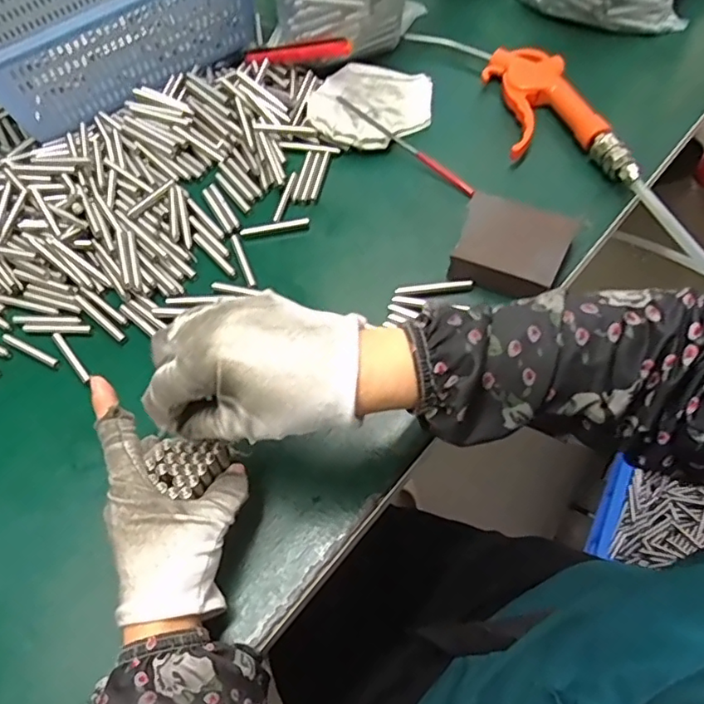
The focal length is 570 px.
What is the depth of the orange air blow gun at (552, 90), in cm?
48.5
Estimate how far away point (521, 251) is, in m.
0.408
